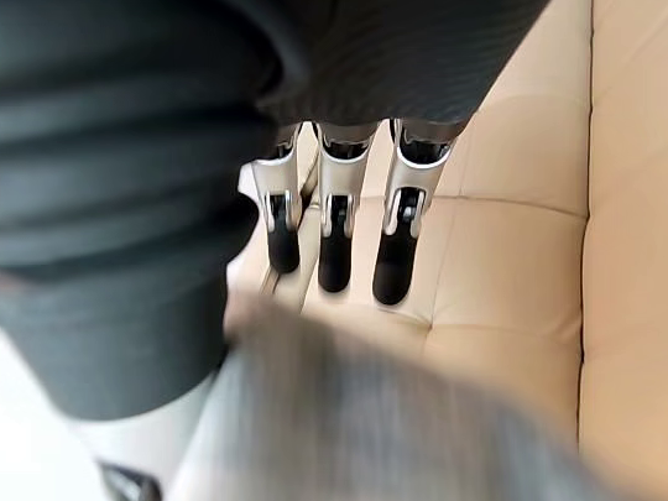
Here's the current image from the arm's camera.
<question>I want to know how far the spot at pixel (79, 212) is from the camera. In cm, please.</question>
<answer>4.9 cm</answer>
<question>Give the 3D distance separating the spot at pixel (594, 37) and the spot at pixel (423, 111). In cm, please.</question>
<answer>71.7 cm</answer>
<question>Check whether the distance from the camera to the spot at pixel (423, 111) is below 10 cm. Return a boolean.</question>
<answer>true</answer>
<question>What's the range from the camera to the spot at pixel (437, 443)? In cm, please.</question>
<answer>7.7 cm</answer>
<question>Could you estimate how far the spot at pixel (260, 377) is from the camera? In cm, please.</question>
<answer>7.8 cm</answer>
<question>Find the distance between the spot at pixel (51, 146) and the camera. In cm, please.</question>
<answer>3.8 cm</answer>
